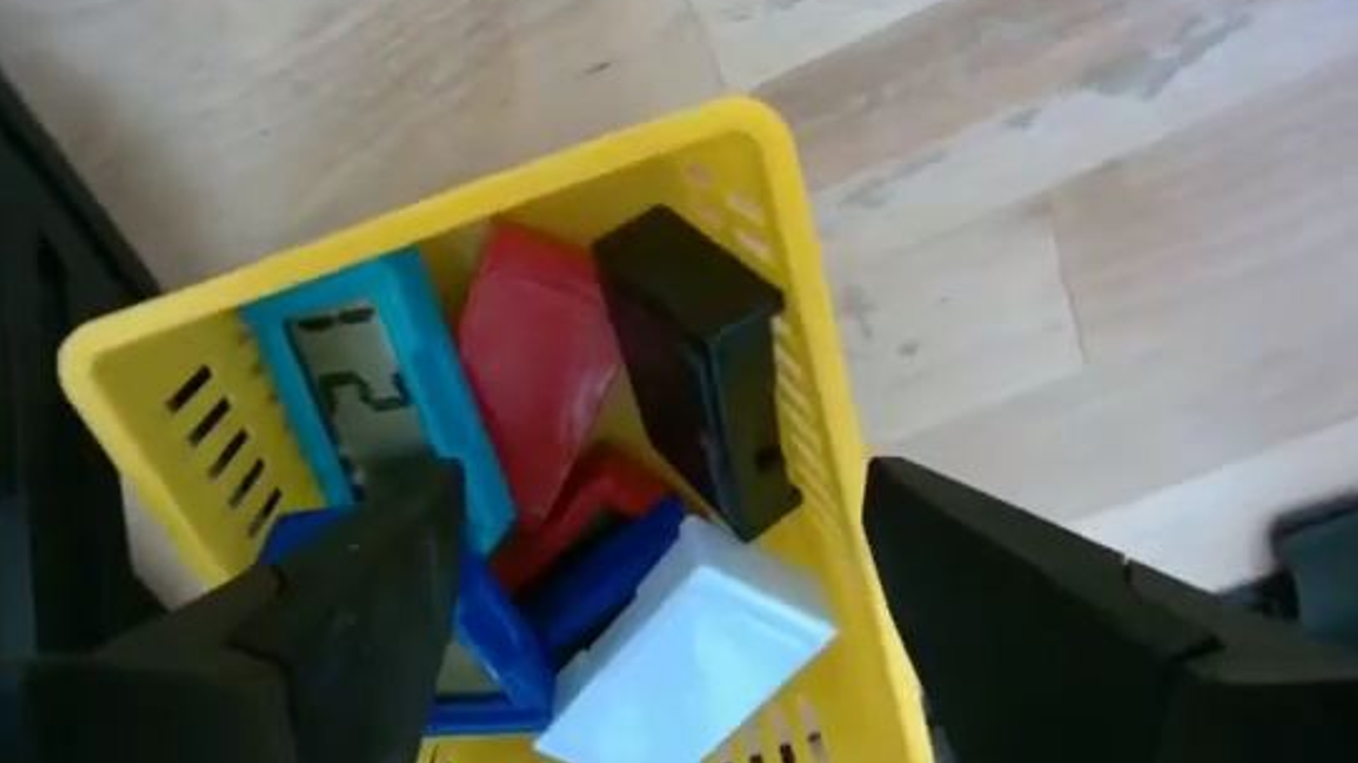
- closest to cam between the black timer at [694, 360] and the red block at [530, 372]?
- The black timer.
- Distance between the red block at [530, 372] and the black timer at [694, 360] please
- Approximately 4.2 cm.
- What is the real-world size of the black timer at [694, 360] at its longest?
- Approximately 6.1 cm.
